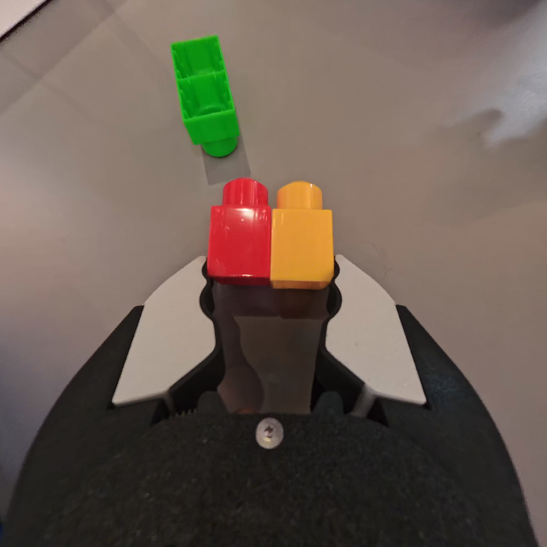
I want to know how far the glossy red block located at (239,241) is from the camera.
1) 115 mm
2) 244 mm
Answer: 1) 115 mm
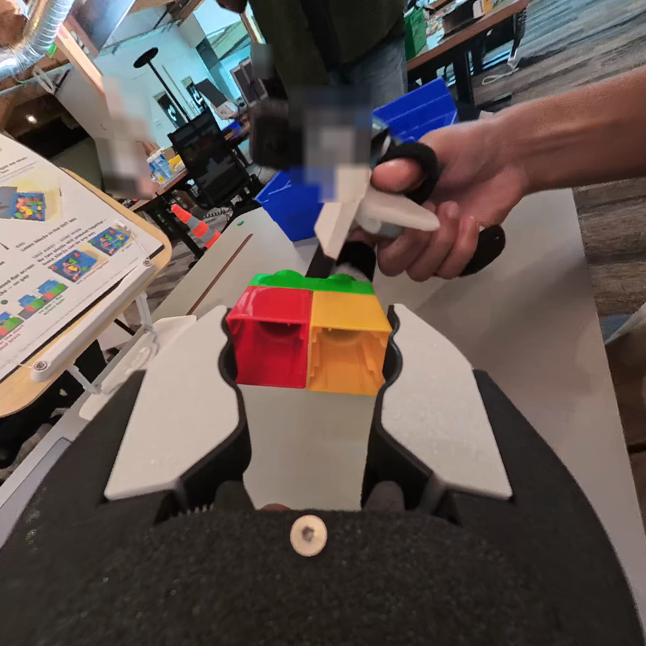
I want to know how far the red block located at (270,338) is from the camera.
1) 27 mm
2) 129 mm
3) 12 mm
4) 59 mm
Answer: 2) 129 mm
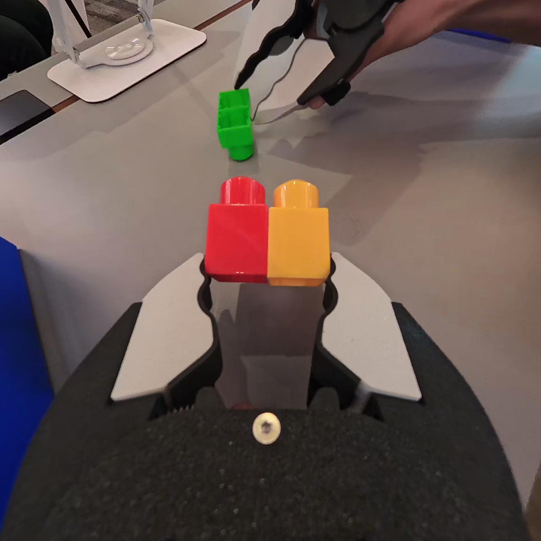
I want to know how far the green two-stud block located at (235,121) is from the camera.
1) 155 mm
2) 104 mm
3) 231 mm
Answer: 3) 231 mm
